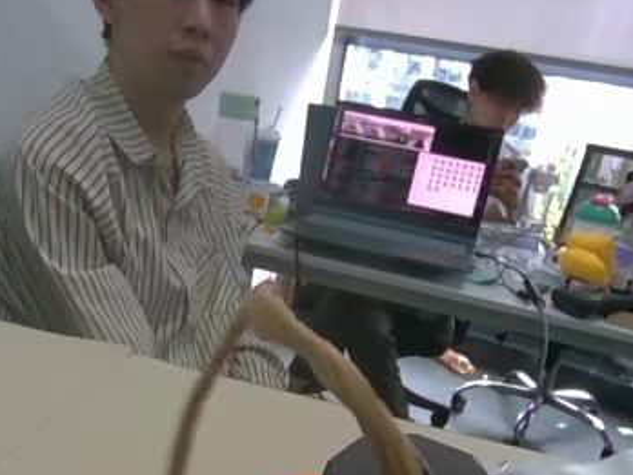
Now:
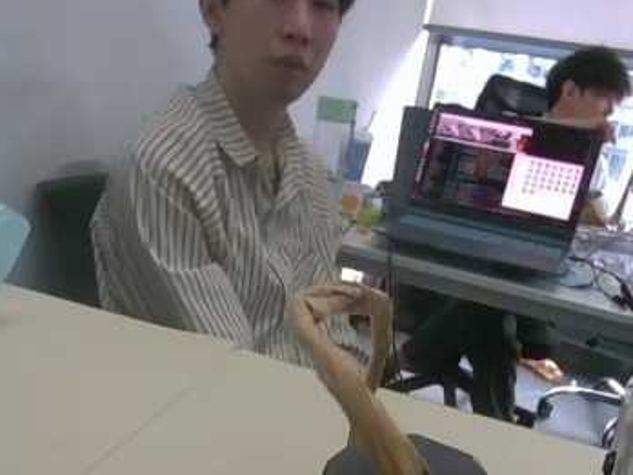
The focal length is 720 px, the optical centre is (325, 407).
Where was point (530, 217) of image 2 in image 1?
[436, 214]
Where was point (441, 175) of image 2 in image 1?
[347, 173]
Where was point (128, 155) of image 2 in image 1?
[13, 151]
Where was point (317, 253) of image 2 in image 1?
[221, 254]
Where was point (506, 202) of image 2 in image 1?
[412, 200]
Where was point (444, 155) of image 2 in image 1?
[350, 153]
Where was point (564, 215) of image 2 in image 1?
[468, 212]
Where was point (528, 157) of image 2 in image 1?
[432, 155]
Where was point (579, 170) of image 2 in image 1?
[481, 167]
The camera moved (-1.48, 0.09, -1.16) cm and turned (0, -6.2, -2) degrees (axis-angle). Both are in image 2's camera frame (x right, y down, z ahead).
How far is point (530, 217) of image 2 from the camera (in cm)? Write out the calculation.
Same point in image 1: (436, 214)
Lens distortion: small
With the camera's turn undone = (436, 214) rotated by (0, 6.2, 2) degrees = (524, 215)
Disparity in x = 524 - 530 = -6 px, too small to triangulate
Depth ≈ 123.4 cm
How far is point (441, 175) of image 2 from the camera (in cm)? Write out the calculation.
Same point in image 1: (347, 173)
Lens distortion: small
With the camera's turn undone = (347, 173) rotated by (0, 6.2, 2) degrees = (434, 173)
Disparity in x = 434 - 441 = -7 px, too small to triangulate
Depth ≈ 126.2 cm
